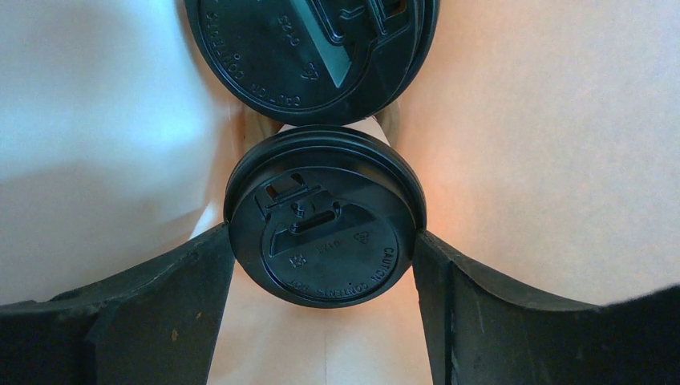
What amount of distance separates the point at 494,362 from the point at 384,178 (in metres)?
0.07

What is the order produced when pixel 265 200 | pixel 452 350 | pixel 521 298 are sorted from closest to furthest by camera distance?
pixel 521 298
pixel 452 350
pixel 265 200

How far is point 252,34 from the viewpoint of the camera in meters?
0.13

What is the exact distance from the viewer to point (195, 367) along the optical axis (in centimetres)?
10.6

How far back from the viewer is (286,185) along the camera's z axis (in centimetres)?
12.8

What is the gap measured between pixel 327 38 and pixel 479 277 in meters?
0.10

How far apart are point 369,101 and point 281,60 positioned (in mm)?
40

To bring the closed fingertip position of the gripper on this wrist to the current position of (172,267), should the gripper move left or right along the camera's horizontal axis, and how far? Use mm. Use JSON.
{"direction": "left", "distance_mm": 39}

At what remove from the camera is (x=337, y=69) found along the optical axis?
140mm

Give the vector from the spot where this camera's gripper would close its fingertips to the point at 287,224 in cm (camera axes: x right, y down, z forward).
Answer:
(-1.3, -0.5, -1.4)

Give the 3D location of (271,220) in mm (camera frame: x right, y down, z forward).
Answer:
(-25, 12, 134)

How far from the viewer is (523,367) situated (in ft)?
0.20

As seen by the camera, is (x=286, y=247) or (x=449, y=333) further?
(x=286, y=247)

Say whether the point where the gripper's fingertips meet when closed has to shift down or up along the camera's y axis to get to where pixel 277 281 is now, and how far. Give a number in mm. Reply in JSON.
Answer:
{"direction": "down", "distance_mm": 22}

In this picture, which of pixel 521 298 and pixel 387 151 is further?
pixel 387 151

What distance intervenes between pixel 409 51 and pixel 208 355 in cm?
13.4

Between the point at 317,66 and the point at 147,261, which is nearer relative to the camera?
the point at 147,261

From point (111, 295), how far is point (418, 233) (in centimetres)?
10.2

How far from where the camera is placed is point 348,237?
0.447 feet

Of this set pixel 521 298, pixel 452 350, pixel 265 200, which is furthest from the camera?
pixel 265 200

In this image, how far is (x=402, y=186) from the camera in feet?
0.44

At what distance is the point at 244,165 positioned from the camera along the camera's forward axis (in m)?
0.14

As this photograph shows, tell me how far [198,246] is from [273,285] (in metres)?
0.05

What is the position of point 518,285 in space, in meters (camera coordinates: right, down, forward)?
(0.044, 0.023, 0.083)

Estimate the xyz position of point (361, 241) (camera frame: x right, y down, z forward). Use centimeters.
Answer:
(1.0, 2.0, 13.7)

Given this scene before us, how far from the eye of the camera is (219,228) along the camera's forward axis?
0.440 ft

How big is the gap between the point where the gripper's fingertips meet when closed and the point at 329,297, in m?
0.03
